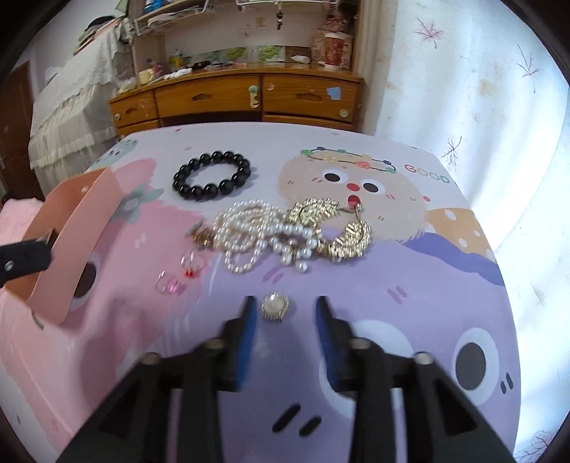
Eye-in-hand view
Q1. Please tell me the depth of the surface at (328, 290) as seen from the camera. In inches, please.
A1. 5.9 in

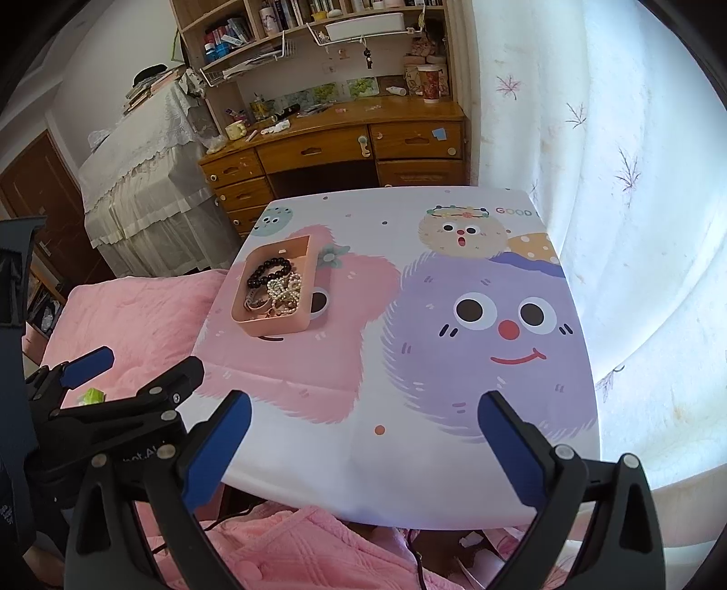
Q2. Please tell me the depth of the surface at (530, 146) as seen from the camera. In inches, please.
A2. 18.9 in

